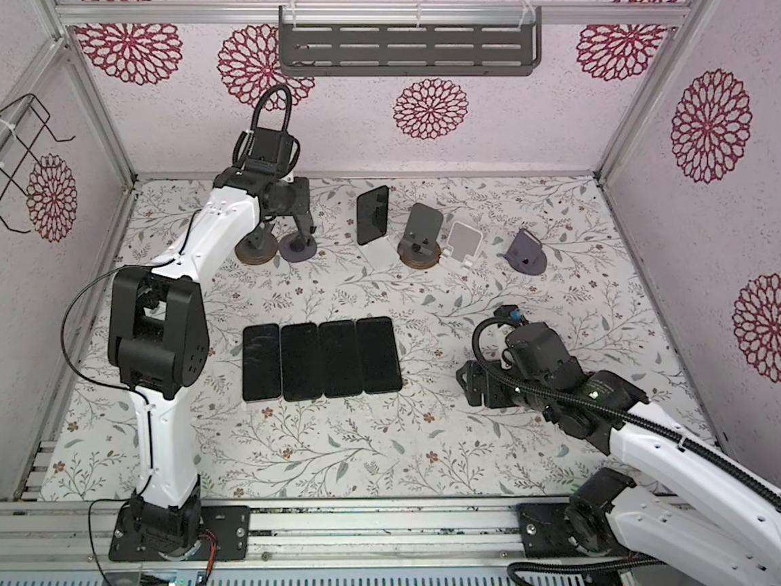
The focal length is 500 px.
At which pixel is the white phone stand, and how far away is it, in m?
(382, 257), 1.085 m
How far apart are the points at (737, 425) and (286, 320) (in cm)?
82.2
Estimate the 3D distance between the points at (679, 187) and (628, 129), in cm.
19.7
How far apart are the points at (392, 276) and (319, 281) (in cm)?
15.5
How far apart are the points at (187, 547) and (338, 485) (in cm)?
23.8
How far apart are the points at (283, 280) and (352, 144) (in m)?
0.382
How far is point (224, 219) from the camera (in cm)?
62.8
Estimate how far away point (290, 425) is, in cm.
85.9
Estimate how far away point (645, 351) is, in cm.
95.4
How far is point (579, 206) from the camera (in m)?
1.182
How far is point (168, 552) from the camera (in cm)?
69.0
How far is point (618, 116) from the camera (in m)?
1.161
